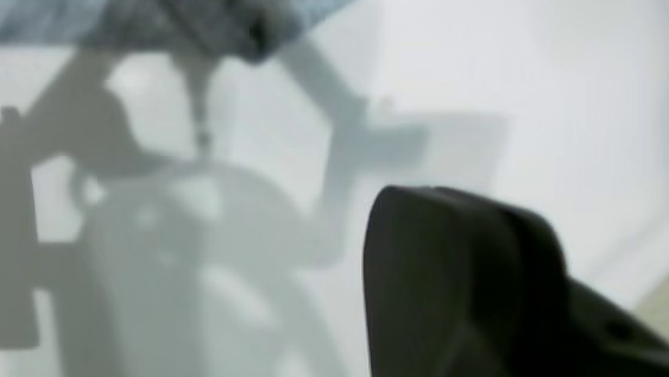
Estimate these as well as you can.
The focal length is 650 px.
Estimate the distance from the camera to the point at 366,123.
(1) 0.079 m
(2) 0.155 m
(2) 0.155 m

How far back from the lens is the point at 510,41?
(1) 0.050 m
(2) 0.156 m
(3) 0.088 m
(2) 0.156 m

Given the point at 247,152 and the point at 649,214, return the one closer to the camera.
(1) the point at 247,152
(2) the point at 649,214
(1) the point at 247,152

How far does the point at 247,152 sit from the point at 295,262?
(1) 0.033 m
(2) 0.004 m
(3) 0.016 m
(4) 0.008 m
(1) 0.033 m

